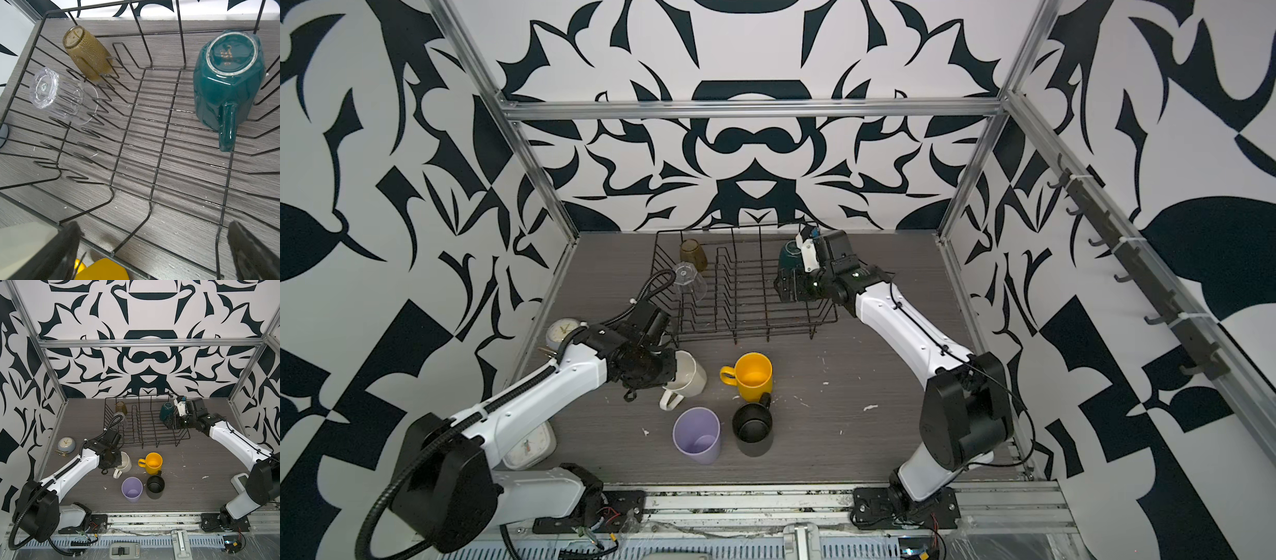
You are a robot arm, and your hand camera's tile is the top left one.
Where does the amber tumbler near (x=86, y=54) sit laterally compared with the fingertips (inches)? left by 5.0 inches
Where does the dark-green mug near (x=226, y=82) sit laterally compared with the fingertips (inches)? right by 2.9 inches
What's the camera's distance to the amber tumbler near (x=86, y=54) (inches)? 12.4 inches
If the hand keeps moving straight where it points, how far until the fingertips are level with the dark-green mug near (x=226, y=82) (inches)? 4.1 inches
